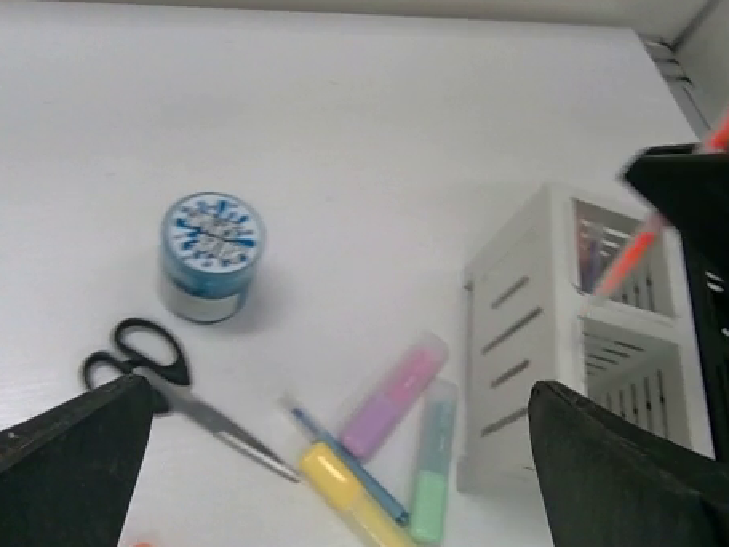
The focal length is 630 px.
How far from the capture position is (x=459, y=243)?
54.8cm

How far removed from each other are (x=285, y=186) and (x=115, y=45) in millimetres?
187

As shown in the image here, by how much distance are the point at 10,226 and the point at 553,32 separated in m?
0.61

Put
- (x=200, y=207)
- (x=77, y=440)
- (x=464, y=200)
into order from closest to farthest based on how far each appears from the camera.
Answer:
(x=77, y=440) → (x=200, y=207) → (x=464, y=200)

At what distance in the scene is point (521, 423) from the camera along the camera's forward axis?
0.38 m

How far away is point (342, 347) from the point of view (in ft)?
1.52

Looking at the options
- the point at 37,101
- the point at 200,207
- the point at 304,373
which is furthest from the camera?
the point at 37,101

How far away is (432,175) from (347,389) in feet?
0.74

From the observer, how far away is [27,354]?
39.2cm

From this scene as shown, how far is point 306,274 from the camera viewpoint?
485mm

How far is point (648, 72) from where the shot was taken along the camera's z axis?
30.36 inches

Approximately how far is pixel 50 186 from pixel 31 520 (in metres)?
0.41

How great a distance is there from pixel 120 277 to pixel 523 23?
0.55 meters

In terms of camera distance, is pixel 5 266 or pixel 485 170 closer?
pixel 5 266

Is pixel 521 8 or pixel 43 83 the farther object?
pixel 521 8

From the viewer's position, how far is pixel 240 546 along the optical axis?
37.6cm

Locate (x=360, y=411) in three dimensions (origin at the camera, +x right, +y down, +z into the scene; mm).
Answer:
(-3, 97, 432)

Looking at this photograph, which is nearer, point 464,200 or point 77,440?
point 77,440

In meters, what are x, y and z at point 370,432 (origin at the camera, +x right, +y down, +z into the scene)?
(0.004, 0.109, 0.423)

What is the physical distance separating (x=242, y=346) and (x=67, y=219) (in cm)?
15.3

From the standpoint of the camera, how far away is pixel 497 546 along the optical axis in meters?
0.43

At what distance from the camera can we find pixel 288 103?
22.15 inches

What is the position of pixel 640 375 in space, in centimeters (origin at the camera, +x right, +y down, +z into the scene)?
(18.7, 6.9, 42.1)
